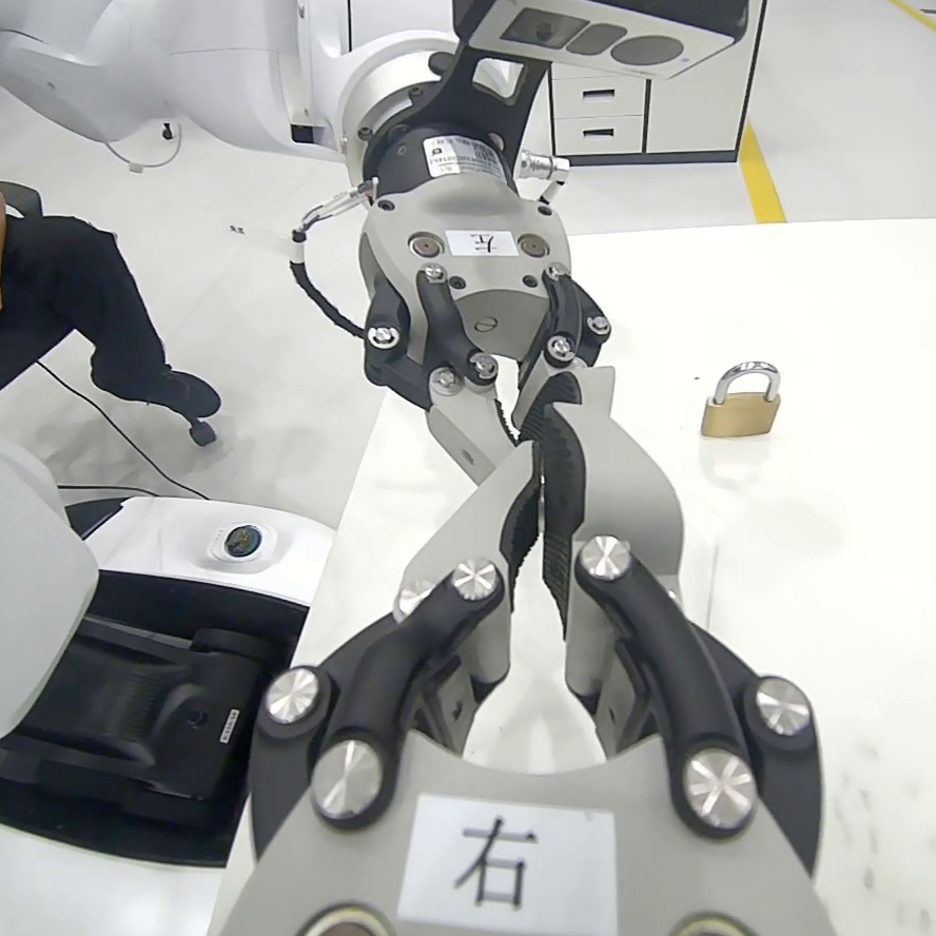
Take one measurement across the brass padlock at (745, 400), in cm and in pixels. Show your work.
Actual span ≈ 4.3 cm
Edges: (708, 400), (780, 400)
Span in pixels = 780 - 708 = 72 px
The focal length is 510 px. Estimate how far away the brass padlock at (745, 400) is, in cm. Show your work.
Distance = focal length × actual span / span in pixels = 510 × 4.3 / 72 = 30.5 cm
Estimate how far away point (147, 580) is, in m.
0.764
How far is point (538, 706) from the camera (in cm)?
25.1
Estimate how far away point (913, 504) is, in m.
0.287
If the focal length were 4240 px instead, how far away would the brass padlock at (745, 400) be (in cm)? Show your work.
Distance = focal length × actual span / span in pixels = 4240 × 4.3 / 72 = 253.2 cm
